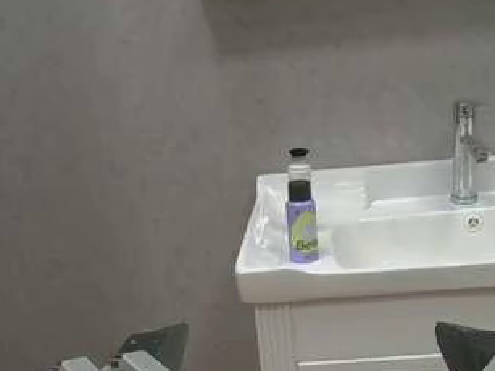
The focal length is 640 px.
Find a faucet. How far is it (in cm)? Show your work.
Position in the image: (470, 152)
Opposite edges: (468, 204), (472, 102)
Apparent size = √((472 - 468)² + (204 - 102)²) = 102 px
Actual size ≈ 18.9 cm
Depth = focal length × actual size / apparent size = 640 × 18.9 / 102 = 118.6 cm
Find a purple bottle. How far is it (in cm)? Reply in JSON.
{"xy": [302, 216], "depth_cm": 92.3}
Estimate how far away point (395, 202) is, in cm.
122.1
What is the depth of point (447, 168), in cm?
122.2
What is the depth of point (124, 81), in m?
1.23
